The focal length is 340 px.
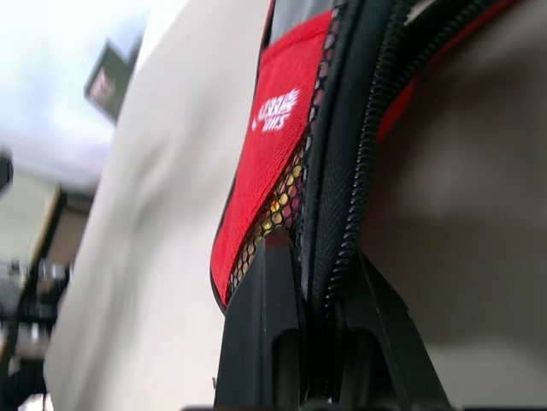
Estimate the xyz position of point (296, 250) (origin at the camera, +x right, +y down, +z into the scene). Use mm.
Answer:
(6, 11, 75)

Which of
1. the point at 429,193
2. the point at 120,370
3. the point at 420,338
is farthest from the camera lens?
the point at 120,370

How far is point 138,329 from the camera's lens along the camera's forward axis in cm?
27.4

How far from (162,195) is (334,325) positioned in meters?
0.278

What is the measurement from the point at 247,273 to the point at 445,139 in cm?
6.8

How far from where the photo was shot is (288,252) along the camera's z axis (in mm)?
75

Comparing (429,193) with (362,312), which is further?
(429,193)

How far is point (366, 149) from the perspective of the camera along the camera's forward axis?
64mm

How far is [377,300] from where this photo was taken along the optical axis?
6.5 cm

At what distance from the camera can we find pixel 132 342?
0.274 metres

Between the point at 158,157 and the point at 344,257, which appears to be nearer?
the point at 344,257

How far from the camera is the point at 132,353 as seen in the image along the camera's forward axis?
10.54 inches

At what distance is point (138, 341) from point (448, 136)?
0.857 ft

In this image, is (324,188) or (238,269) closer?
(324,188)

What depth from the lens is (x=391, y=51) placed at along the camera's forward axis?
0.065 meters

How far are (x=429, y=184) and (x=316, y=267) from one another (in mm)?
51

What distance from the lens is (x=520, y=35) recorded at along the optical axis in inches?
3.51

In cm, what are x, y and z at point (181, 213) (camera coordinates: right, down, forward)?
(-6.8, 0.9, 27.2)

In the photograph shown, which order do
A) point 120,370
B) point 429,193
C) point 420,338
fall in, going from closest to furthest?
1. point 420,338
2. point 429,193
3. point 120,370

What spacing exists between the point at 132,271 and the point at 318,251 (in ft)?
0.976

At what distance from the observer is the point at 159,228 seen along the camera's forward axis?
0.302 m

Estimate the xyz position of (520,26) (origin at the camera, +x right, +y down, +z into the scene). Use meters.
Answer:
(0.068, -0.047, 0.090)
